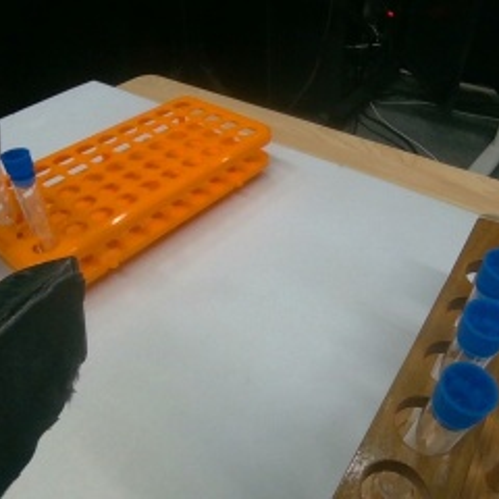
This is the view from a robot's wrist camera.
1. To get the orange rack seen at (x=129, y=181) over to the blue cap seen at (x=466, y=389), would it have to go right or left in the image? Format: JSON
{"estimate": "right"}
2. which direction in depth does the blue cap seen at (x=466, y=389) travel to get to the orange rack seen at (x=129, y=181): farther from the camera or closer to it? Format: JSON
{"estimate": "farther"}
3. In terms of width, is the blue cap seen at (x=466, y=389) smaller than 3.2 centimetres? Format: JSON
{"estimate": true}
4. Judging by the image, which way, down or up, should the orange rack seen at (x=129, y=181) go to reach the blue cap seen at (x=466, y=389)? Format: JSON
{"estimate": "down"}
